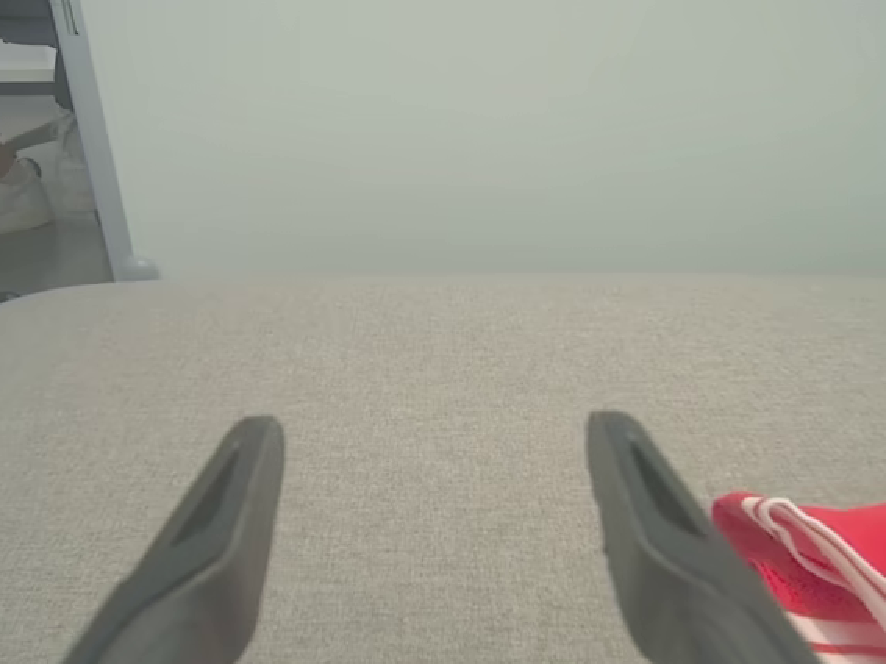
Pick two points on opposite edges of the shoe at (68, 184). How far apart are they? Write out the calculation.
Real span ≈ 18.0 cm
Edge pixels: (57, 133), (75, 214)
Span in the image = √((75 - 57)² + (214 - 133)²) = 83 px
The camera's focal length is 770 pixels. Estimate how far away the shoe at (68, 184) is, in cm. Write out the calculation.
Distance from the camera = focal length · real span / span in the image = 770 · 18.0 / 83 = 167.0 cm
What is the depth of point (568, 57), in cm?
71.4
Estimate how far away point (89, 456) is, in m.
0.335
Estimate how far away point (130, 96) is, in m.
0.748
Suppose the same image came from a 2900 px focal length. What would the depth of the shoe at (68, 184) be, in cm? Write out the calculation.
Distance from the camera = focal length · real span / span in the image = 2900 · 18.0 / 83 = 628.9 cm
